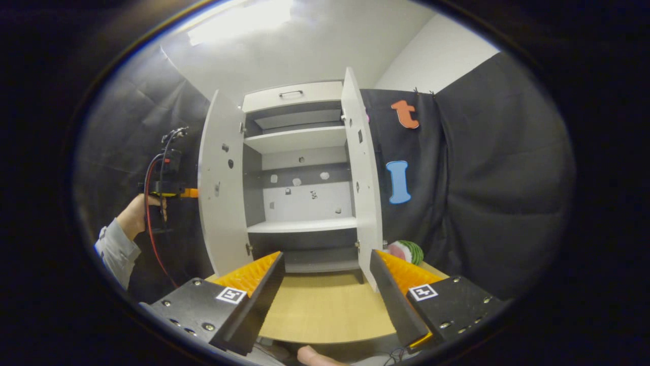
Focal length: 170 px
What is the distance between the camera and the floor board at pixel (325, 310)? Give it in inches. 18.5 inches, roughly.
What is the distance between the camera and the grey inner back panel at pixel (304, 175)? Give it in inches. 36.6 inches, roughly.
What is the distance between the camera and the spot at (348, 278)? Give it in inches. 28.9 inches, roughly.
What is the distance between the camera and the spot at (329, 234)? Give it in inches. 37.7 inches, roughly.
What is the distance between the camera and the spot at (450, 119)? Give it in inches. 33.6 inches, roughly.
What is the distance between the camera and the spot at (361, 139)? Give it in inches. 17.6 inches, roughly.
